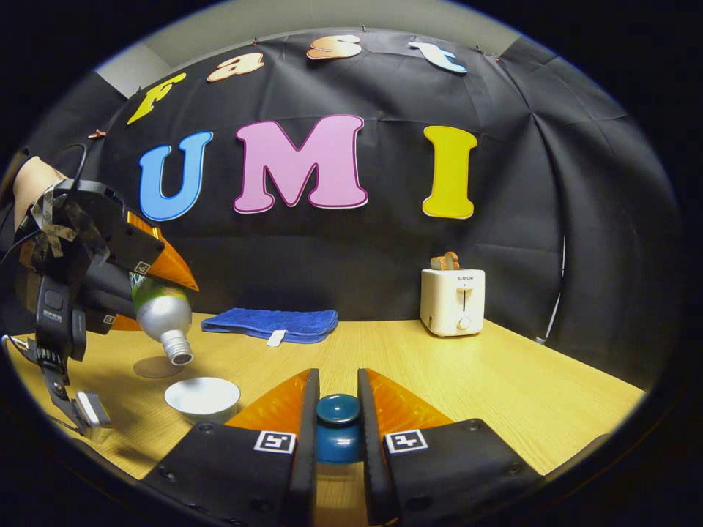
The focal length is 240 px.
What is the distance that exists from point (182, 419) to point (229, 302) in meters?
0.593

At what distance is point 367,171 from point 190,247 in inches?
25.18

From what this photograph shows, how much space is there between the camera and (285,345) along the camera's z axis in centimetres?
47.9

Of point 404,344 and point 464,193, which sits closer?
point 404,344

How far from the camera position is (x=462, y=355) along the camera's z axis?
0.389 meters

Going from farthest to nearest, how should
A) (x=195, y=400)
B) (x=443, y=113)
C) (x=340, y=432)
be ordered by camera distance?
(x=443, y=113)
(x=195, y=400)
(x=340, y=432)

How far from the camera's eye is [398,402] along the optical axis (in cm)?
9.3

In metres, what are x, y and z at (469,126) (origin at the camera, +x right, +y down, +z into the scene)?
(0.383, -0.494, 0.560)

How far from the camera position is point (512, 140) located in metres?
0.549

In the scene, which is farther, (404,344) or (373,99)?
(373,99)

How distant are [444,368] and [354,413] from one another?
12.53 inches

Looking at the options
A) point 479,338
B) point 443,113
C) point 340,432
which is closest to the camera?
point 340,432

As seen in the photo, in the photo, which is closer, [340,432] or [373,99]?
[340,432]

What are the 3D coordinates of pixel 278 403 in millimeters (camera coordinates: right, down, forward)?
(-34, 77, 91)

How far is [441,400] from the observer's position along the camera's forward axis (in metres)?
0.242

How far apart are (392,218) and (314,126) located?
404 mm

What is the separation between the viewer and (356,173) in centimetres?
62.3

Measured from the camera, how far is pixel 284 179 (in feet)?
2.054

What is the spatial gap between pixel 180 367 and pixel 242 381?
0.418ft

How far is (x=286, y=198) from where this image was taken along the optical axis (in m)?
0.638

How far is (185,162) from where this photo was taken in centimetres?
59.9

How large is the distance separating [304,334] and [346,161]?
53.9 centimetres

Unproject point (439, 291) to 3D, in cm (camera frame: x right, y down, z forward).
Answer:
(20.7, 7.3, 51.8)
